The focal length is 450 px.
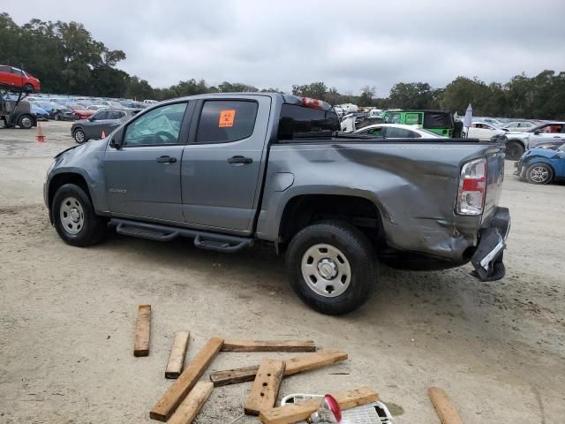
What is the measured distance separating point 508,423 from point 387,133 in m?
11.5

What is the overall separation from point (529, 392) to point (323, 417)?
1476 mm

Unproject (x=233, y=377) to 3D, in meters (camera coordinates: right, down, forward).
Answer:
(-0.32, 1.07, 2.90)

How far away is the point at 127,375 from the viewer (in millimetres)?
2930

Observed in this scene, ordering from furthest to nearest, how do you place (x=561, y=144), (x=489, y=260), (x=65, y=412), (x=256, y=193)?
(x=561, y=144) > (x=256, y=193) > (x=489, y=260) > (x=65, y=412)

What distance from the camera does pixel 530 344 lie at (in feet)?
11.6

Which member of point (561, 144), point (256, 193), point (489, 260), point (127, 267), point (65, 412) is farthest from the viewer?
point (561, 144)

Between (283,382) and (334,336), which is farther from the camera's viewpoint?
(334,336)

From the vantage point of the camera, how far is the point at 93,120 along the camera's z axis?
68.1 feet

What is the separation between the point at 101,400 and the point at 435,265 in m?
2.65

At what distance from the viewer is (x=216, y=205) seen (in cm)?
432

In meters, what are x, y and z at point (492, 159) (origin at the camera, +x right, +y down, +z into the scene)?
(1.64, -0.41, 3.52)

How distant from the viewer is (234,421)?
8.36 feet

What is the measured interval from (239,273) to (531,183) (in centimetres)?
1095

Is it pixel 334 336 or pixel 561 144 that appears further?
pixel 561 144

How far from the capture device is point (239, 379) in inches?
115

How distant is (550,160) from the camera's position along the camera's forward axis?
12.3 metres

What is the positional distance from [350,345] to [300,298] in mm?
690

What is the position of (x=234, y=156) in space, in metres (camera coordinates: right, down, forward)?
(-0.45, -0.51, 4.18)

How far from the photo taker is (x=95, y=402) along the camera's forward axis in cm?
265

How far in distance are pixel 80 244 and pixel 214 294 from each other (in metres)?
2.10

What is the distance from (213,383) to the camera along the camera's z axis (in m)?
2.83

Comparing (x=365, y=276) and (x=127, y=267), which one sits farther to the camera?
(x=127, y=267)
